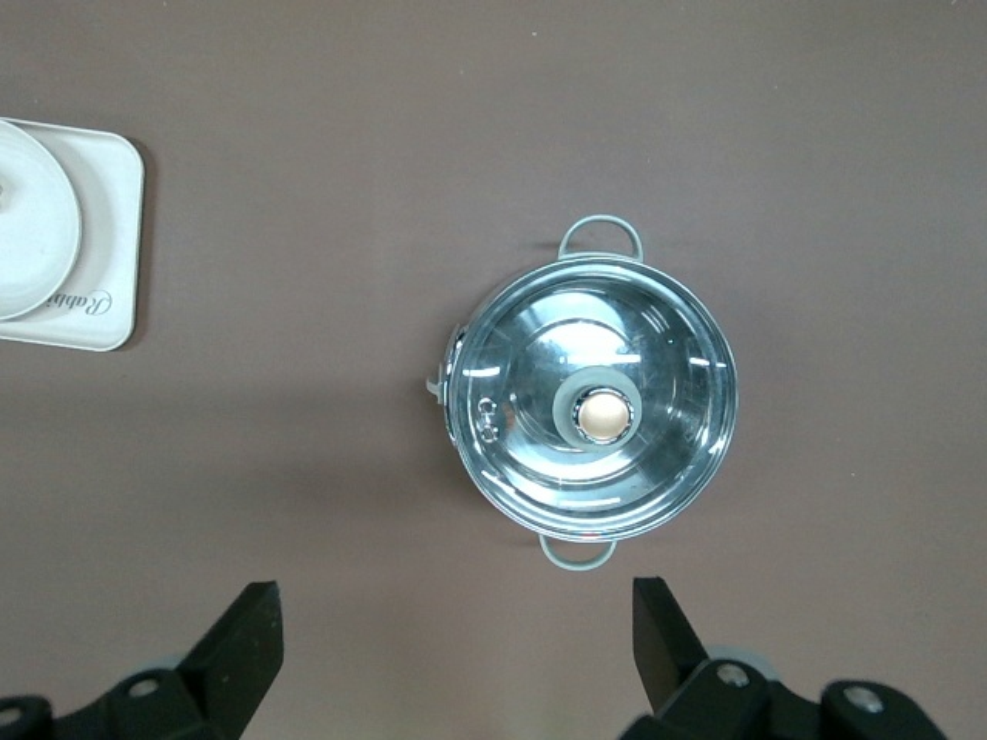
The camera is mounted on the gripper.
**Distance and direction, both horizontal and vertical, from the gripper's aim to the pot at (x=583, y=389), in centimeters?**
Right: 7.9 cm; up: 1.3 cm

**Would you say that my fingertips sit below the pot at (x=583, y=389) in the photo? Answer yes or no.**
Yes

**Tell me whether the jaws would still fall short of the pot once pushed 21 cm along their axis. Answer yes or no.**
Yes

